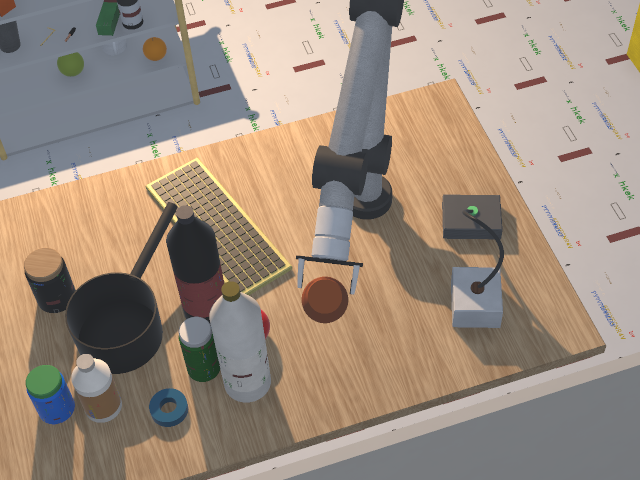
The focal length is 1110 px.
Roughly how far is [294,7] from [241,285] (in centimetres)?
176.3

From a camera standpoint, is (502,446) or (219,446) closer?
(502,446)

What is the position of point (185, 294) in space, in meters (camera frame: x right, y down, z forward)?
(-0.249, 0.101, 2.059)

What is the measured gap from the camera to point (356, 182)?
77.07 inches

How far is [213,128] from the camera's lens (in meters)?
3.40

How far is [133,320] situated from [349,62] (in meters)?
0.65

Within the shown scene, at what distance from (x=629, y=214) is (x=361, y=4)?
147.4cm

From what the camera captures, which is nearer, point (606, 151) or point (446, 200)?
point (446, 200)

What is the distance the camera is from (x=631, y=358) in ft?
5.38

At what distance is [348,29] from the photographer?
364.1 centimetres

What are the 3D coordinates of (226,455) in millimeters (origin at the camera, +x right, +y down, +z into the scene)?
(-167, 385, 1984)

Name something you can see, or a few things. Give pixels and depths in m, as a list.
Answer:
- jar (49, 279): 2.088 m

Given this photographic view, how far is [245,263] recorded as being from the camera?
2.21 meters

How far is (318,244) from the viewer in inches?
77.12

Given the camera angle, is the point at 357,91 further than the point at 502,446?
Yes

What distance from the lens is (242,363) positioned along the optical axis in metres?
1.93

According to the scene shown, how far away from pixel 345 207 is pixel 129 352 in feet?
1.58

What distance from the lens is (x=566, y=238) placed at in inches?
122.41
